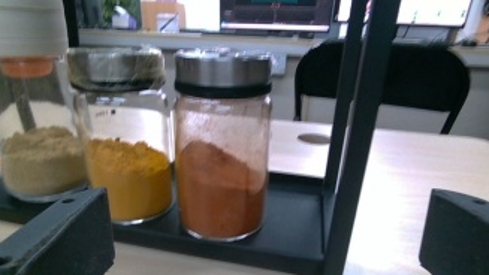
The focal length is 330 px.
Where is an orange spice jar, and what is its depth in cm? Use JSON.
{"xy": [223, 142], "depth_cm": 22.1}
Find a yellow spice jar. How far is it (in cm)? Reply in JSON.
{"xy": [121, 135], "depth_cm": 24.1}
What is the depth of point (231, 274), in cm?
24.4
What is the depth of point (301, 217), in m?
0.31
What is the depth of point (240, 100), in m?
0.21
